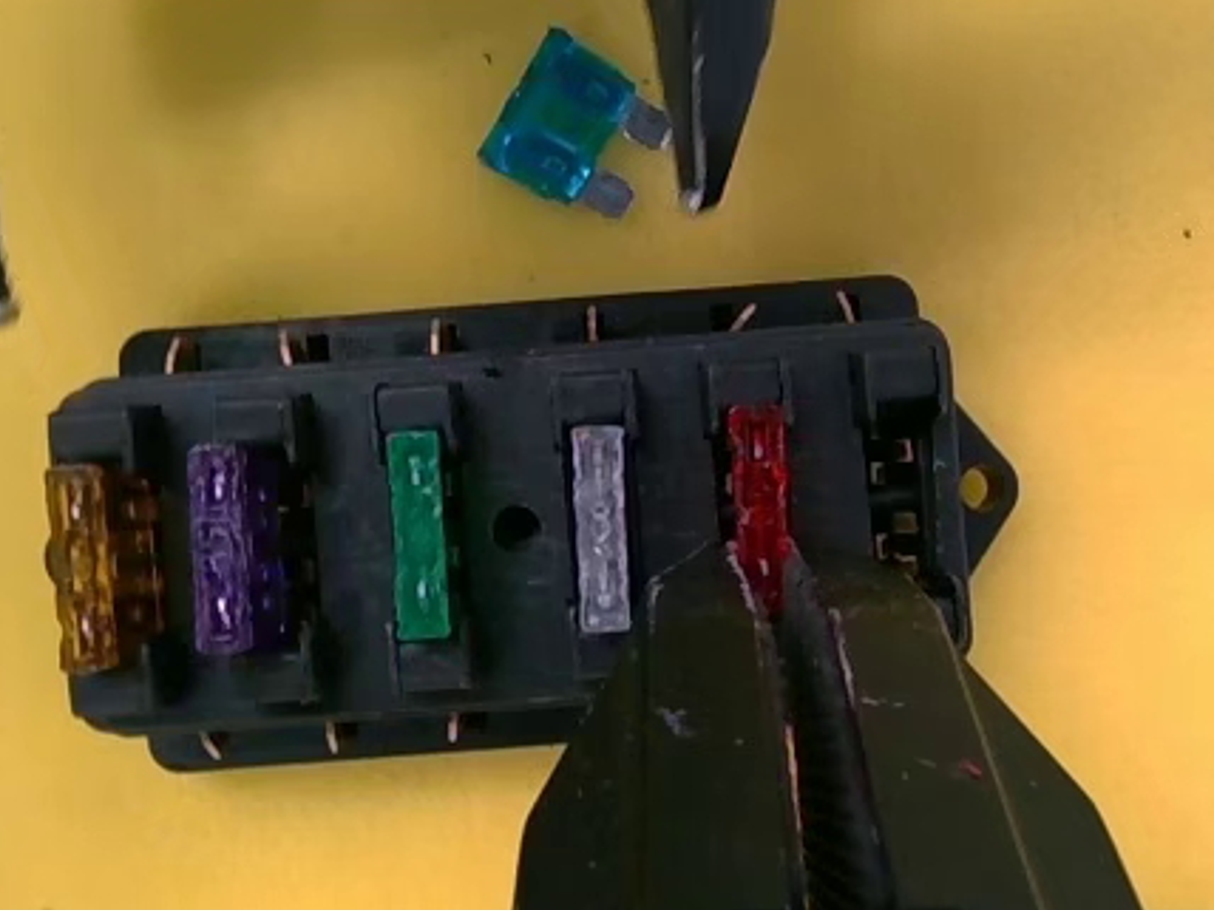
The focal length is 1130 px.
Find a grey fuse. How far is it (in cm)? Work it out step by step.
Position in the image: (597, 449)
Edge pixels: (596, 425), (605, 632)
Apparent span = √((605 - 596)² + (632 - 425)²) = 207 px
Actual span ≈ 2.1 cm
Distance from the camera = focal length · actual span / apparent span = 1130 · 2.1 / 207 = 11.5 cm
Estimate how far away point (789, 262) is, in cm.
14.1
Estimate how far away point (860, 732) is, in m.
0.067
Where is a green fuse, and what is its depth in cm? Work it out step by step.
Position in the image: (415, 455)
Edge pixels: (413, 431), (424, 638)
Apparent span = √((424 - 413)² + (638 - 431)²) = 207 px
Actual span ≈ 2.1 cm
Distance from the camera = focal length · actual span / apparent span = 1130 · 2.1 / 207 = 11.5 cm
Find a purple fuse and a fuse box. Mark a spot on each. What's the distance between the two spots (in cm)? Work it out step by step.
Purple fuse: at (239, 483), depth ≈ 11.2 cm
Fuse box: at (409, 520), depth ≈ 11.4 cm
Difference across the image ≈ 1.7 cm
Depth difference = 11.4 - 11.2 = 0.2 cm
Total distance = √(difference across the image² + depth difference²) = √(1.7² + 0.2²) = 1.7 cm
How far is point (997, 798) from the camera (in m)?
0.065
